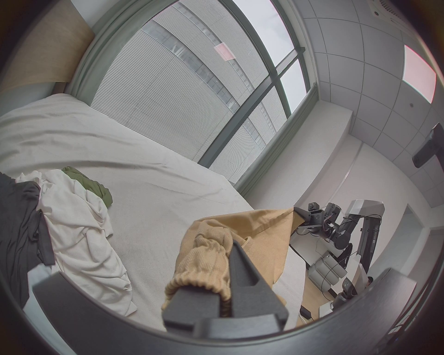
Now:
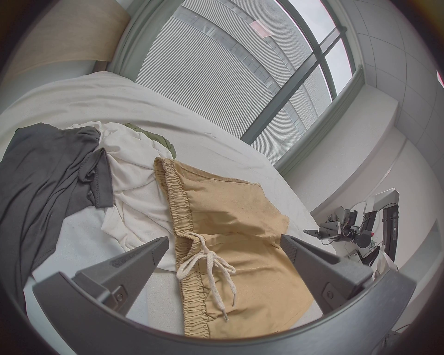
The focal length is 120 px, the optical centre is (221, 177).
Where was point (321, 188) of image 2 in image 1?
[282, 201]
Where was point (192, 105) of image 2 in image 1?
[147, 131]
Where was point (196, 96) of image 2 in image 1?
[152, 121]
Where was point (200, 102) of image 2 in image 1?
[156, 127]
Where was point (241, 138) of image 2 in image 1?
[199, 161]
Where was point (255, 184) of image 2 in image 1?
[204, 216]
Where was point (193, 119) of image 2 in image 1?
[144, 148]
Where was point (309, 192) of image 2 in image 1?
[272, 206]
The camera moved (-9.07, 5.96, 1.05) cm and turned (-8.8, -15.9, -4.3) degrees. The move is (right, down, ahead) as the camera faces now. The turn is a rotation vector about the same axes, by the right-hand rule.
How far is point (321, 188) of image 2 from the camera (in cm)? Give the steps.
Same point in image 1: (282, 201)
Lens distortion: too large to triangulate
Depth by eye: about 156.3 cm
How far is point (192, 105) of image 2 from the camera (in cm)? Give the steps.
Same point in image 1: (147, 131)
Lens distortion: too large to triangulate
Depth by eye: about 104.3 cm
